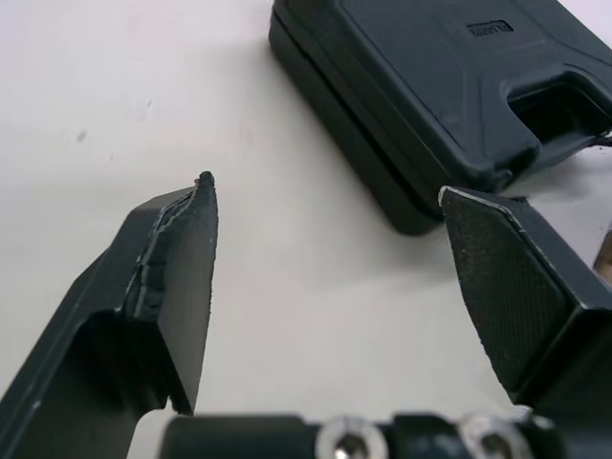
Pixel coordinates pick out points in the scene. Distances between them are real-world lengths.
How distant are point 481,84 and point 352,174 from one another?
0.285 feet

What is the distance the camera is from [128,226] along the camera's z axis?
0.218 feet

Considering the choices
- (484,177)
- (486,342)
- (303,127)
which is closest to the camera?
(486,342)

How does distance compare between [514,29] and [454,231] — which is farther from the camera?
[514,29]

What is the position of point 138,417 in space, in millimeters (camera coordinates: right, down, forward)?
(-29, 32, 64)

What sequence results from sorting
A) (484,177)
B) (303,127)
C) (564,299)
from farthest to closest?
1. (303,127)
2. (484,177)
3. (564,299)

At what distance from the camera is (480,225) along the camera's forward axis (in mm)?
79

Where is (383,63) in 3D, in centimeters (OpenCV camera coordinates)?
(4.1, -8.7, 19.8)

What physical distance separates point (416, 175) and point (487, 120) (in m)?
0.046

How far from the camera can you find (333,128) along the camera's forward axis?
23.4 cm

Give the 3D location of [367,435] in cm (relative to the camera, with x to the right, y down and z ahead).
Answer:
(1.0, 3.4, 6.2)

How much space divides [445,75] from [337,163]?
77 mm

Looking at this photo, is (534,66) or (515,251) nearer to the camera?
(515,251)

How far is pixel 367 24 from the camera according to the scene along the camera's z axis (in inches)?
8.27

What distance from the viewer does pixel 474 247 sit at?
0.268 ft

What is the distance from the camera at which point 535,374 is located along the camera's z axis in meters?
0.063

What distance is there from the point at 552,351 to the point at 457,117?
0.509 feet

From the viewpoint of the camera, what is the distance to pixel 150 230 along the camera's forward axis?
65 mm

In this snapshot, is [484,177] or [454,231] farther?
[484,177]

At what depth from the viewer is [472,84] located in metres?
0.206

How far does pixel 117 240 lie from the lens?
0.064m

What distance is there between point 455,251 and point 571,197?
0.743 feet

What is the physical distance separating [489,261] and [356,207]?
0.144 m
